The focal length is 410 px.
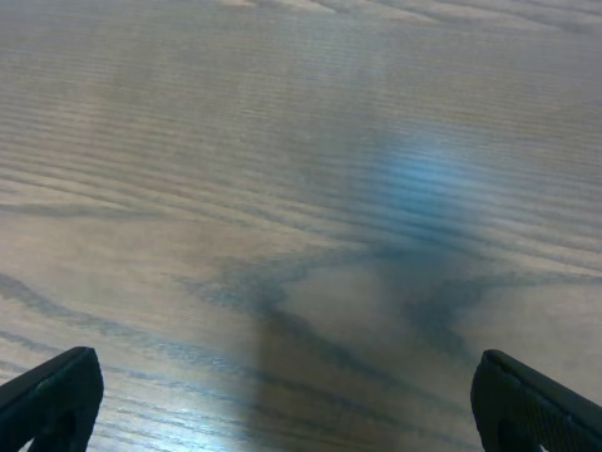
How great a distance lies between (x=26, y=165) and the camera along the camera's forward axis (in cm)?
25.1

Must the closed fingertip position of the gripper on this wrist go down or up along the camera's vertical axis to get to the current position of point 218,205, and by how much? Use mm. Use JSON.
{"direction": "up", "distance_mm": 46}

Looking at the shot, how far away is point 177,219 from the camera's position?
0.769ft

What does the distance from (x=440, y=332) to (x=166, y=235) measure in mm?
157

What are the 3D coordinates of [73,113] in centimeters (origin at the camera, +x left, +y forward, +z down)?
(15.4, 26.8, -7.6)

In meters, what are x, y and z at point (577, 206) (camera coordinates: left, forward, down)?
(-0.155, 0.235, -0.011)

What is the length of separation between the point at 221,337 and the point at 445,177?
156 millimetres

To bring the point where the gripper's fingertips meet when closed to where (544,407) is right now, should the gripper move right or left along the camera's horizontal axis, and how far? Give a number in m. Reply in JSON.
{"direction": "right", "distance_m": 0.047}

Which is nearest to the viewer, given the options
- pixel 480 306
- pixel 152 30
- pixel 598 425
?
pixel 598 425

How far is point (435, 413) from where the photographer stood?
0.192 metres

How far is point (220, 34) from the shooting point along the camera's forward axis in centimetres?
29.5

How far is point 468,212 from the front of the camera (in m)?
0.234

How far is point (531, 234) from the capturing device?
0.747ft

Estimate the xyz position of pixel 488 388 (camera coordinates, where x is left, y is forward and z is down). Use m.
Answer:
(-0.041, 0.090, 0.035)

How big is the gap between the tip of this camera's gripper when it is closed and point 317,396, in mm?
112

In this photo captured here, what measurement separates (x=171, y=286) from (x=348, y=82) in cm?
17.4

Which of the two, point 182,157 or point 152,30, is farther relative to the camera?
point 152,30

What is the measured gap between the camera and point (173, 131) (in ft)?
0.852

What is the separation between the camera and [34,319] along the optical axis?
211mm

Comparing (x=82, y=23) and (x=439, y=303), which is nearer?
(x=439, y=303)

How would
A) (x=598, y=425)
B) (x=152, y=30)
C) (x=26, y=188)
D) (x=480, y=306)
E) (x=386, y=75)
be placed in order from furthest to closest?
(x=152, y=30) > (x=386, y=75) > (x=26, y=188) > (x=480, y=306) > (x=598, y=425)

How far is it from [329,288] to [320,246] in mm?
24

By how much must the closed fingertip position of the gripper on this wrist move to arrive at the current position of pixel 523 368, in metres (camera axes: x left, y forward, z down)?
(-0.050, -0.012, -0.005)

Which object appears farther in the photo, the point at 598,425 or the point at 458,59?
the point at 458,59

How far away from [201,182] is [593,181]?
229mm

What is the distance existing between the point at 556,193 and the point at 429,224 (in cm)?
7.6

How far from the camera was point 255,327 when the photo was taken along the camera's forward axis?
0.209 metres
